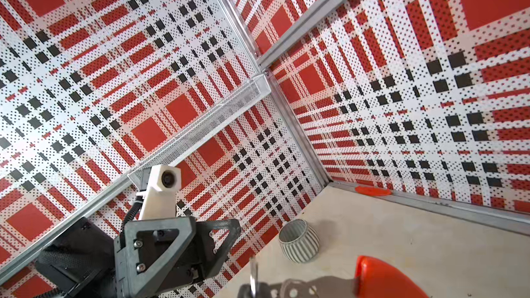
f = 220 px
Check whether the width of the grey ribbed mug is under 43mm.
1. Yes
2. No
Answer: 2.
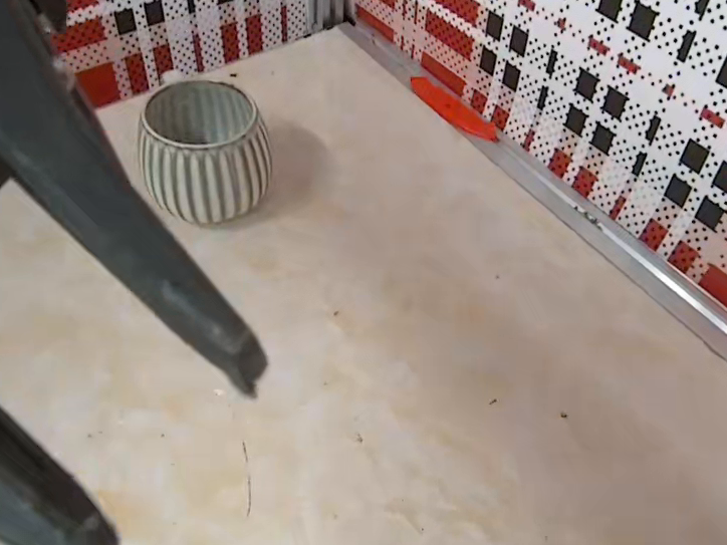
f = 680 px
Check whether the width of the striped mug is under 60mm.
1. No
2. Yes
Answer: 1.
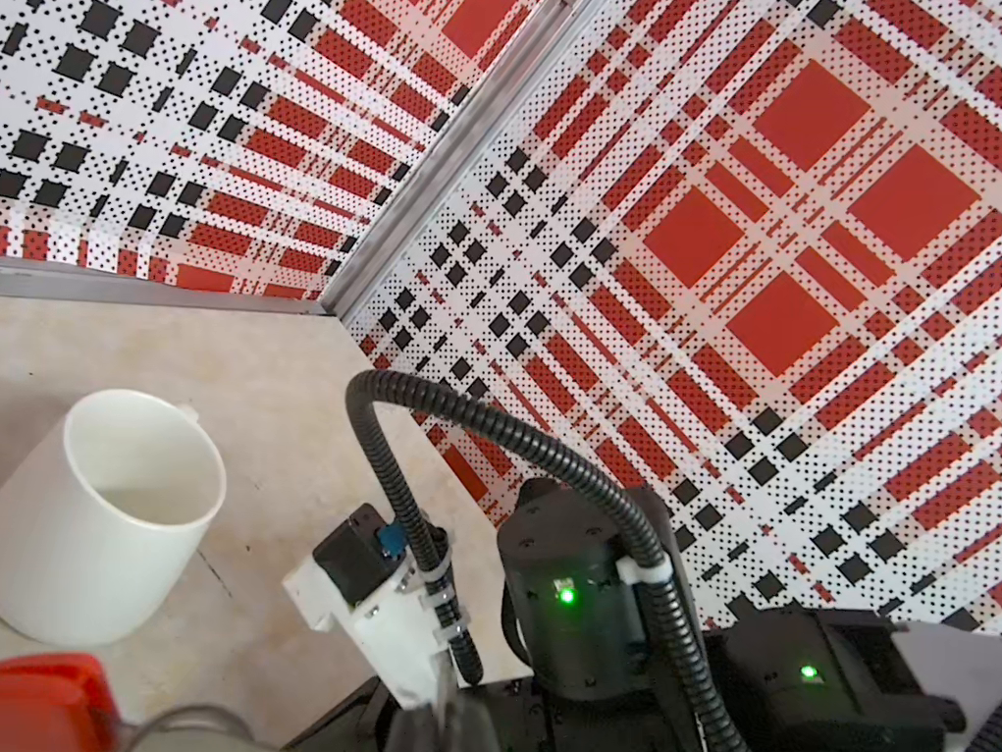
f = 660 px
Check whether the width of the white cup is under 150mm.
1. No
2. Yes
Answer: 2.
